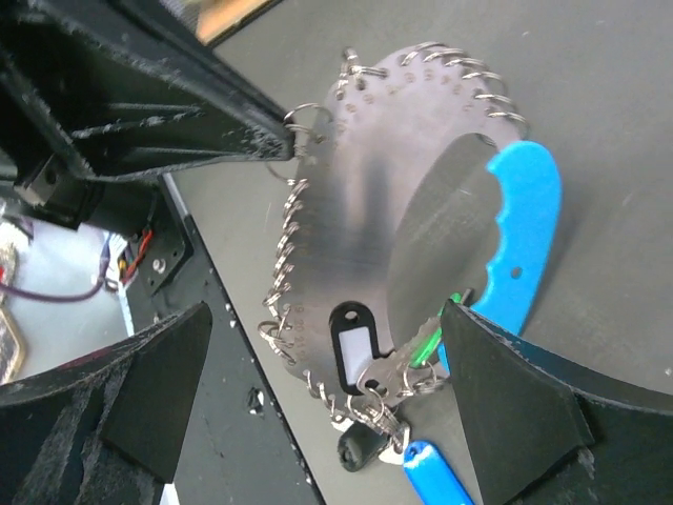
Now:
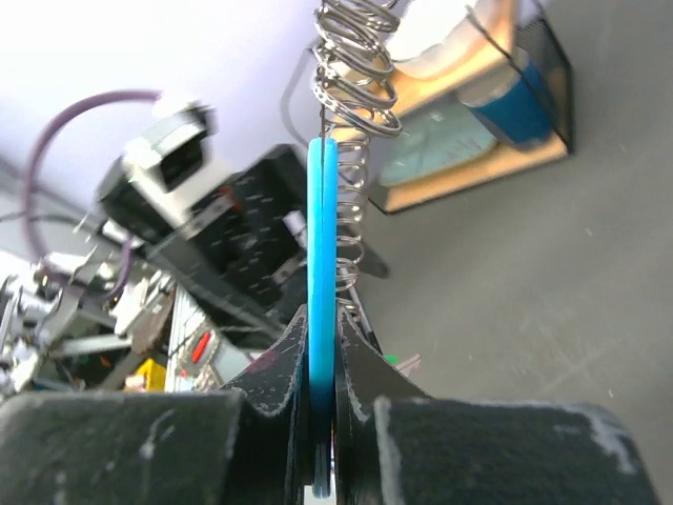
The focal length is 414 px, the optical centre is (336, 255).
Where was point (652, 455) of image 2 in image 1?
[573, 292]
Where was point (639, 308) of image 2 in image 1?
[541, 83]
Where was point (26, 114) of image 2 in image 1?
out of view
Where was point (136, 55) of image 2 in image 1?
out of view
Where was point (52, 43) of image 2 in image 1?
out of view
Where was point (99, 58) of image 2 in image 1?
out of view
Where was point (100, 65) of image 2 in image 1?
out of view
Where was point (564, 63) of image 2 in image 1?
out of view
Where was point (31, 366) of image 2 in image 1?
out of view
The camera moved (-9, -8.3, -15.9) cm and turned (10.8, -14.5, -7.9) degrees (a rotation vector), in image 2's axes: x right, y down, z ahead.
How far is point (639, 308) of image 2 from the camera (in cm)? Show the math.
In image 1: (541, 83)
Lens distortion: small
Corrected for the turn = (541, 83) rotated by (-10.8, 14.5, 7.9) degrees = (697, 187)
Shift in y = 187 - 308 = -121 px
Pixels from centre = 187 - 255 = -68 px
Depth = (focal length * move down - pixels from centre * move ahead) / shift = (414 * (-8.3) - (-68) * (-15.9)) / (-121) = (-3436.2 - 1081.2) / (-121) = -4517.4 / (-121) = 37.3 cm
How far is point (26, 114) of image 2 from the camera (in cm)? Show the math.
In image 1: out of view, so can't triangulate
Depth by eye ≈ 66.2 cm
